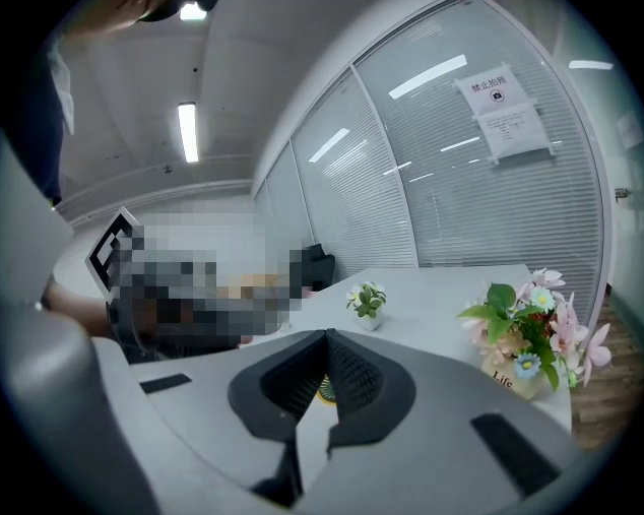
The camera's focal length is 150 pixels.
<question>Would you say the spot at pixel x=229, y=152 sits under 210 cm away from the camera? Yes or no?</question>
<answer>no</answer>
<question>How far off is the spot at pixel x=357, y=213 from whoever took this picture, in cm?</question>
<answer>117.4 cm</answer>
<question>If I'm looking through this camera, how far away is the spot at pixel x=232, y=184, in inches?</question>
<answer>113.0 in</answer>
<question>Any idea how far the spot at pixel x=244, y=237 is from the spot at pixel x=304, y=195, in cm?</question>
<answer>232.6 cm</answer>
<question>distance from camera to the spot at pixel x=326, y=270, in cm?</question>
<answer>143.0 cm</answer>
